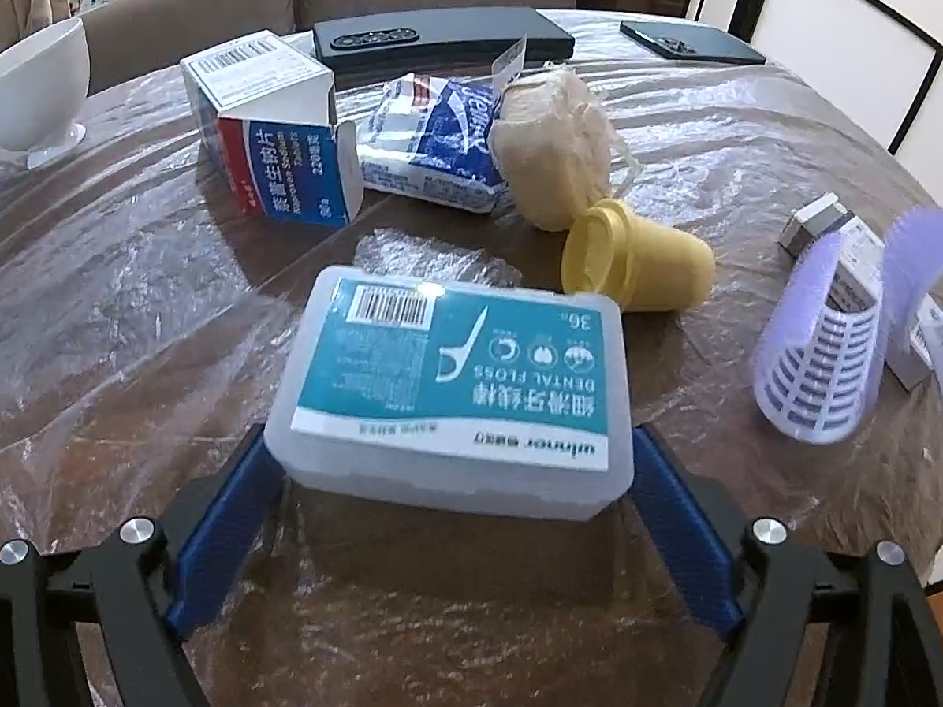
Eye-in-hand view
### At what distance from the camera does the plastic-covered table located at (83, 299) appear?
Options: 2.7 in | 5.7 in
5.7 in

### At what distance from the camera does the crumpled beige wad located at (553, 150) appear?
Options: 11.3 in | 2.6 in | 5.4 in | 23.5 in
5.4 in

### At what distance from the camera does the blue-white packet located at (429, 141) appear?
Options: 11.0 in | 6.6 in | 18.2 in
6.6 in

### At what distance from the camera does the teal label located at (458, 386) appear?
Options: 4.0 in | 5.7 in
4.0 in

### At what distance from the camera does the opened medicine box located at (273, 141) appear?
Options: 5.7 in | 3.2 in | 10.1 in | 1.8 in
5.7 in

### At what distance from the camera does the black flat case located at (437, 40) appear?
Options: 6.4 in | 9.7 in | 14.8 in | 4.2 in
9.7 in

